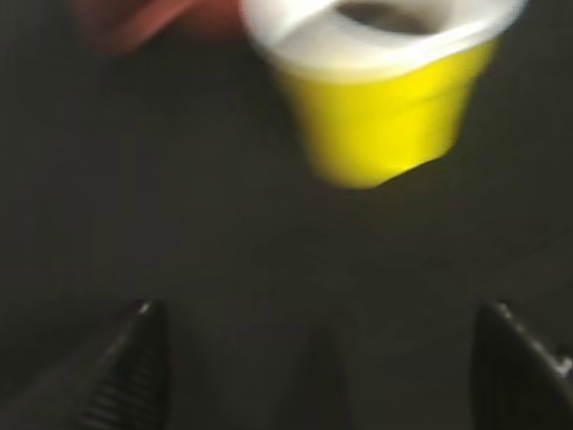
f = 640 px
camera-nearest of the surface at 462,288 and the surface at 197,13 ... the surface at 462,288
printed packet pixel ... not visible
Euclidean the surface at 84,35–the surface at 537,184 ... 20.6cm
